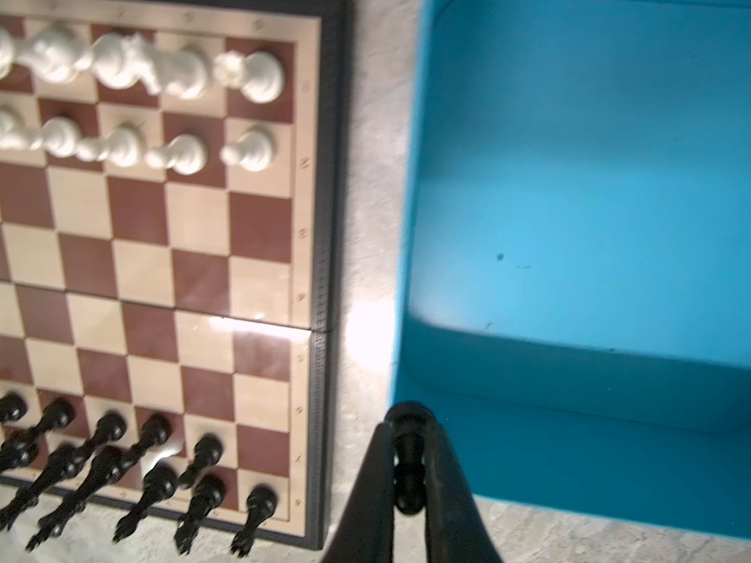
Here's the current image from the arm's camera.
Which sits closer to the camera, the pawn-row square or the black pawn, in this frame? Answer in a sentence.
Between the pawn-row square and the black pawn, the one that comes first in depth is the black pawn.
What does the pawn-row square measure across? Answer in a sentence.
A grasp on the pawn-row square requires a jaw opening of about 30 millimeters.
